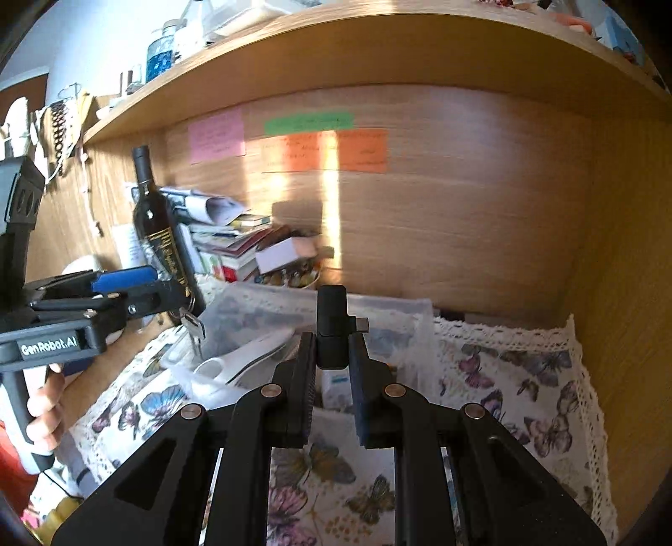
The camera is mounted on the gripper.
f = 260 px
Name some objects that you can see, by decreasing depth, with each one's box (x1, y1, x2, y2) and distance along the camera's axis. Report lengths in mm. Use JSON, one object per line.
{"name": "pink paper note", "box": [188, 108, 246, 164], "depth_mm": 392}
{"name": "small white box", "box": [255, 237, 317, 274], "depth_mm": 379}
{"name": "stack of books", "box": [181, 213, 272, 282], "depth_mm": 366}
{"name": "clear plastic container", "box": [162, 283, 436, 390], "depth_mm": 333}
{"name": "orange paper note", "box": [261, 129, 387, 173], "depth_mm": 333}
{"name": "green paper note", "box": [265, 111, 353, 136], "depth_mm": 321}
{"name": "dark glass wine bottle", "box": [133, 145, 203, 315], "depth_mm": 296}
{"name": "small white box", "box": [321, 368, 352, 411], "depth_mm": 228}

